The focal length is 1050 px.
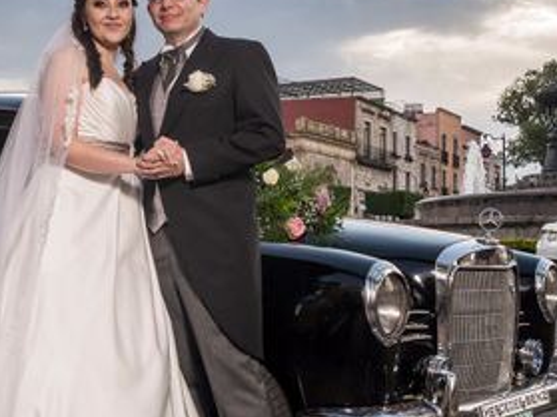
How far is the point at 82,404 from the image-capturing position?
338 centimetres

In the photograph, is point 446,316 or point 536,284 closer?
point 446,316

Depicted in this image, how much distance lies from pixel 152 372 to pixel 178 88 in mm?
1001

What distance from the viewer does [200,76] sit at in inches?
142

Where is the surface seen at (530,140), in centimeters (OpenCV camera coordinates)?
(1791, -485, 7728)

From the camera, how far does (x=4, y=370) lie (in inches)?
135

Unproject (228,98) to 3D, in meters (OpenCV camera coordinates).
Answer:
(-0.18, -0.38, 3.66)

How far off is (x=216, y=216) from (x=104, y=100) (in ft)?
1.98

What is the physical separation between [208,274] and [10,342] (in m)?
0.70

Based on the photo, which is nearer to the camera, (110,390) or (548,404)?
(110,390)

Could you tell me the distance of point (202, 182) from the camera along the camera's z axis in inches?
140

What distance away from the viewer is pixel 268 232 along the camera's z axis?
433 cm

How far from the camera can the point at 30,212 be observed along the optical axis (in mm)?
3608

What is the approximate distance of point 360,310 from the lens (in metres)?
3.65

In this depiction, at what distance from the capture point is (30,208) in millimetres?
3612

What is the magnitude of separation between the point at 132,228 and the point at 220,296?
1.44 feet

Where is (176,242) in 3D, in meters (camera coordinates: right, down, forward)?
(-0.35, 0.12, 3.58)

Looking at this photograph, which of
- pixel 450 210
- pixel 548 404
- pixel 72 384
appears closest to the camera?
pixel 72 384

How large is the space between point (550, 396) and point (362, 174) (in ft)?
189

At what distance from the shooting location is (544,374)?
180 inches

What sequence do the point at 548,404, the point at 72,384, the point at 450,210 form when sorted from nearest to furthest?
the point at 72,384 → the point at 548,404 → the point at 450,210

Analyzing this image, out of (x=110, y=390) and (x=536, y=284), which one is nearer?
(x=110, y=390)

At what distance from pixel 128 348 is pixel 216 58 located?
1.06 metres
